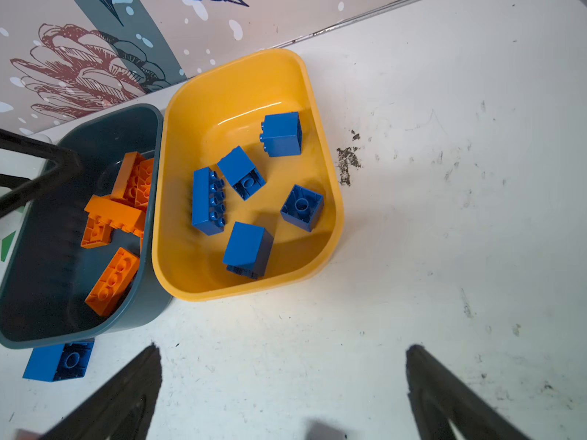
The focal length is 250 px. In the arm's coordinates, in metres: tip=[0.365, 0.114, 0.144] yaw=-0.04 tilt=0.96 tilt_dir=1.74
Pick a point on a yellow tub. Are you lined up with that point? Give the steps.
Yellow tub: pixel (217, 110)
Spot straight below the gripper: (326, 350)
Gap right in the image ≈ -0.115 m
Gap up in the image ≈ 0.261 m
Image right, in the arm's axes = (cos(yaw), sin(yaw)) = (cos(-0.04), sin(-0.04)) = (0.999, -0.040)
Image up, in the arm's axes = (-sin(yaw), cos(yaw)) = (0.040, 0.999)
Move = gap right * image right + gap up * image up = -0.115 * (0.999, -0.040) + 0.261 * (0.040, 0.999) = (-0.104, 0.265) m
Target = tip + move = (0.365, 0.114) + (-0.104, 0.265) = (0.261, 0.379) m
Distance to move = sqrt((-0.104)^2 + 0.265^2) = 0.285 m
Lined up (within 0.02 m)? 0.285 >= 0.02, so no
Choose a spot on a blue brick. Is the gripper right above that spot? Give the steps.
Blue brick: pixel (208, 194)
Spot straight below the gripper: (326, 350)
Gap right in the image ≈ -0.107 m
Gap up in the image ≈ 0.138 m
Image right, in the arm's axes = (cos(yaw), sin(yaw)) = (cos(-0.04), sin(-0.04)) = (0.999, -0.040)
Image up, in the arm's axes = (-sin(yaw), cos(yaw)) = (0.040, 0.999)
Move = gap right * image right + gap up * image up = -0.107 * (0.999, -0.040) + 0.138 * (0.040, 0.999) = (-0.101, 0.142) m
Target = tip + move = (0.365, 0.114) + (-0.101, 0.142) = (0.264, 0.256) m
Distance to move = sqrt((-0.101)^2 + 0.142^2) = 0.174 m
Lined up (within 0.02 m)? 0.174 >= 0.02, so no
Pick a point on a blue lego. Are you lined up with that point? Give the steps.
Blue lego: pixel (247, 254)
Spot straight below the gripper: (326, 350)
Gap right in the image ≈ -0.060 m
Gap up in the image ≈ 0.073 m
Image right, in the arm's axes = (cos(yaw), sin(yaw)) = (cos(-0.04), sin(-0.04)) = (0.999, -0.040)
Image up, in the arm's axes = (-sin(yaw), cos(yaw)) = (0.040, 0.999)
Move = gap right * image right + gap up * image up = -0.060 * (0.999, -0.040) + 0.073 * (0.040, 0.999) = (-0.057, 0.075) m
Target = tip + move = (0.365, 0.114) + (-0.057, 0.075) = (0.308, 0.189) m
Distance to move = sqrt((-0.057)^2 + 0.075^2) = 0.094 m
Lined up (within 0.02 m)? 0.094 >= 0.02, so no
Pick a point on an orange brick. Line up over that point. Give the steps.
Orange brick: pixel (120, 272)
Spot straight below the gripper: (326, 350)
Gap right in the image ≈ -0.220 m
Gap up in the image ≈ 0.073 m
Image right, in the arm's axes = (cos(yaw), sin(yaw)) = (cos(-0.04), sin(-0.04)) = (0.999, -0.040)
Image up, in the arm's axes = (-sin(yaw), cos(yaw)) = (0.040, 0.999)
Move = gap right * image right + gap up * image up = -0.220 * (0.999, -0.040) + 0.073 * (0.040, 0.999) = (-0.217, 0.082) m
Target = tip + move = (0.365, 0.114) + (-0.217, 0.082) = (0.148, 0.196) m
Distance to move = sqrt((-0.217)^2 + 0.082^2) = 0.232 m
Lined up already (within 0.02 m)? 0.232 >= 0.02, so no
